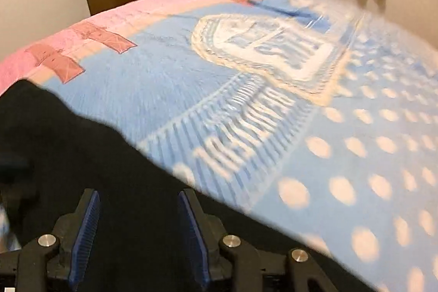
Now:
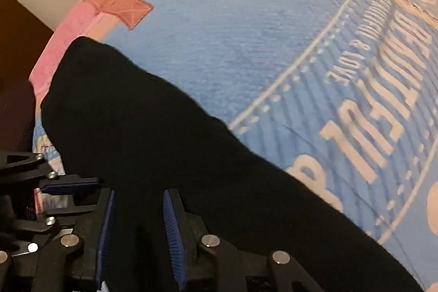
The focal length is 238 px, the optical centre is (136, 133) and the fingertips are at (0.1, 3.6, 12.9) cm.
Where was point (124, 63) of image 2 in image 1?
[59, 103]
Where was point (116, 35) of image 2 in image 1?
[51, 85]
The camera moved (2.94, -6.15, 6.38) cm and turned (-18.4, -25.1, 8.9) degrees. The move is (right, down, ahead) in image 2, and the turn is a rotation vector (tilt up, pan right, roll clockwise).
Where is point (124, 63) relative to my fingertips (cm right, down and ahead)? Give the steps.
Same point in image 1: (59, 103)
Lens distortion: too large to triangulate
Depth ≈ 23.7 cm
Right of the camera ≈ -1.2 cm
Down from the camera ≈ -7.3 cm
From the fingertips = (right, down, depth) - fingertips = (-1.2, -7.3, 23.7) - (0.1, 3.6, 12.9) = (-1.3, -10.9, 10.8) cm
Between the fingers? no
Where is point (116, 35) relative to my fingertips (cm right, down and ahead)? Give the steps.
Same point in image 1: (51, 85)
Lens distortion: too large to triangulate
Depth ≈ 31.5 cm
Right of the camera ≈ -2.9 cm
Down from the camera ≈ -13.9 cm
From the fingertips = (right, down, depth) - fingertips = (-2.9, -13.9, 31.5) - (0.1, 3.6, 12.9) = (-3.0, -17.5, 18.6) cm
Between the fingers? no
